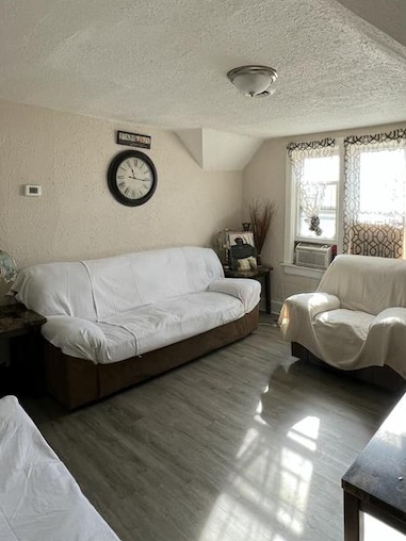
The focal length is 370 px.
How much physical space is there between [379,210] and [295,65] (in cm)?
220

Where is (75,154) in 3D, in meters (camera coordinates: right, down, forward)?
(-1.17, -1.09, 3.29)

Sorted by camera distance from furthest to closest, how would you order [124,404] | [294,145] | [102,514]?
1. [294,145]
2. [124,404]
3. [102,514]

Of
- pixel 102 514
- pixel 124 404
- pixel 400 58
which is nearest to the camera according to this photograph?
pixel 400 58

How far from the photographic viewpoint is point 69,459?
2.30 meters

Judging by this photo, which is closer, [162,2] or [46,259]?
[162,2]

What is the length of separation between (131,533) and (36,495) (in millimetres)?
755

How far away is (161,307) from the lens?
3491 mm

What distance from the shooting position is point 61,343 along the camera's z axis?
105 inches

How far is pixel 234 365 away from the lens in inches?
134

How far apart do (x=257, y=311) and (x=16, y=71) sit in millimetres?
3103

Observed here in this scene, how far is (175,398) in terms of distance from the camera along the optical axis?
2887mm

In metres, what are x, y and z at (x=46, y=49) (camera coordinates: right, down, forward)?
(-0.83, -1.18, 1.80)

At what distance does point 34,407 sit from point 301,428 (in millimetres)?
1816

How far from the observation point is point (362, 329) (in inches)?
117

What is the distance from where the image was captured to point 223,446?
2363mm

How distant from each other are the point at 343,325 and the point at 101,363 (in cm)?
185

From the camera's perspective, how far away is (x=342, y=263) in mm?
3567

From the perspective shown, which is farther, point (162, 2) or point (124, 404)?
point (124, 404)

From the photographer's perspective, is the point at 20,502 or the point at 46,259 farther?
the point at 46,259

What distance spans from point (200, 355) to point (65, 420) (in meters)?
1.25

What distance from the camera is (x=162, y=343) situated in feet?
9.99

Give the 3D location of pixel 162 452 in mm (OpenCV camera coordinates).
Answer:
(-217, 989, 2339)
